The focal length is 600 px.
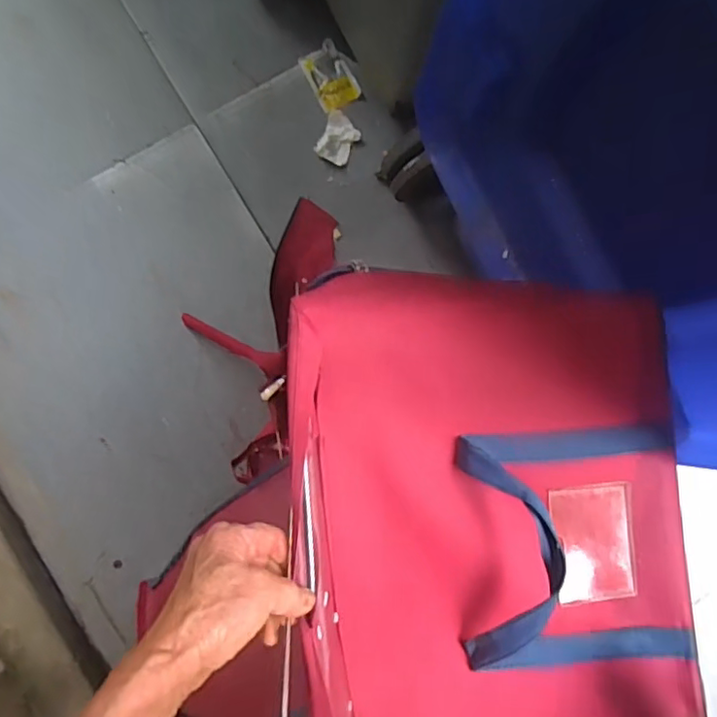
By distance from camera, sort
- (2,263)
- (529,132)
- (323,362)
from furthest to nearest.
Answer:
(2,263), (529,132), (323,362)

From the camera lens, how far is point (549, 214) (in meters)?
0.61

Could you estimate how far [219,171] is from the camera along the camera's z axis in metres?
1.04

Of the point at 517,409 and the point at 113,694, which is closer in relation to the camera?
the point at 113,694

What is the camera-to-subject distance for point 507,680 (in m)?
0.46

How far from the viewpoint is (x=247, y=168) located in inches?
41.38

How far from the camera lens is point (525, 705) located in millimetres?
460

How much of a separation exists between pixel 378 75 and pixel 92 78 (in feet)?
1.68

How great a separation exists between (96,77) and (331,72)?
42.1 centimetres

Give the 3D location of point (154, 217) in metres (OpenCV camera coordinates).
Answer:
(-0.351, -0.244, 1.027)

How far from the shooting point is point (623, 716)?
0.47 metres

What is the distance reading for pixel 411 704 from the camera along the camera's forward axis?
457mm

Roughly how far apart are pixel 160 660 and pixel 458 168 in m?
0.56

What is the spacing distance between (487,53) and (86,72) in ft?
2.74

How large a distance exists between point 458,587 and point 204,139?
885mm

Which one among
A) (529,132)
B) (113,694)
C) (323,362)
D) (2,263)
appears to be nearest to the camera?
(113,694)

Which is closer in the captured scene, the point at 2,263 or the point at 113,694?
the point at 113,694

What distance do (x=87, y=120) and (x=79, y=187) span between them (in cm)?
12.6

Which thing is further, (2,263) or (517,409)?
(2,263)

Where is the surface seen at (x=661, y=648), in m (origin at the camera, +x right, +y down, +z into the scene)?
(0.241, 0.231, 0.475)

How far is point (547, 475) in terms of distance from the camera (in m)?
0.47

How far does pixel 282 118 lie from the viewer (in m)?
1.07

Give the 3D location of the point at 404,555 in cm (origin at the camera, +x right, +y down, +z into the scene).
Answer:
(3.6, 15.5, 46.8)
